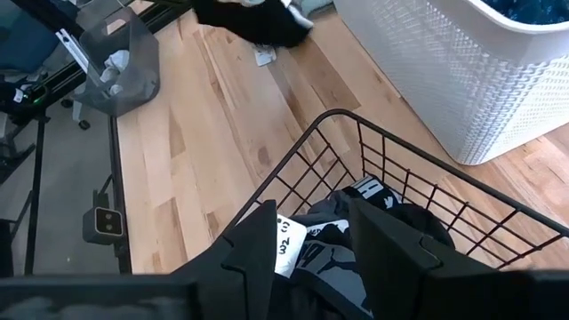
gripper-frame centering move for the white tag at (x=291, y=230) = left 1.0 cm / down 9.0 cm
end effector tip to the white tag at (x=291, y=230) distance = 14.9 cm
